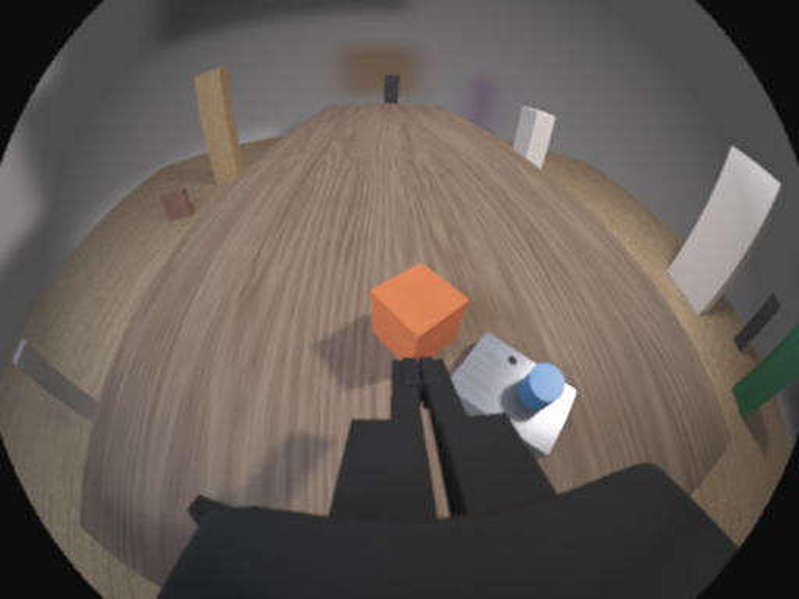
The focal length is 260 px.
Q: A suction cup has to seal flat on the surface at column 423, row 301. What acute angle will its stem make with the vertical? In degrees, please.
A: 0
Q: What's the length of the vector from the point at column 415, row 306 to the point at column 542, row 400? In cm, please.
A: 10.3
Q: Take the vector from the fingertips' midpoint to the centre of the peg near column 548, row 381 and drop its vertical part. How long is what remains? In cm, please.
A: 9.1
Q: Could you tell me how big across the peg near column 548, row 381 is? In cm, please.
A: 2.9
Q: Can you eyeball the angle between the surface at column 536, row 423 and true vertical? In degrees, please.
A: 90
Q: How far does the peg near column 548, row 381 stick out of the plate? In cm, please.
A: 1.7
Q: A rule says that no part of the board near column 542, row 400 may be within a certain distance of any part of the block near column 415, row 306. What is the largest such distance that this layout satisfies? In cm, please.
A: 1.9
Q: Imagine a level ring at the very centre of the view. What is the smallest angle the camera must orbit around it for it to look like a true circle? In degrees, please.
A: 42
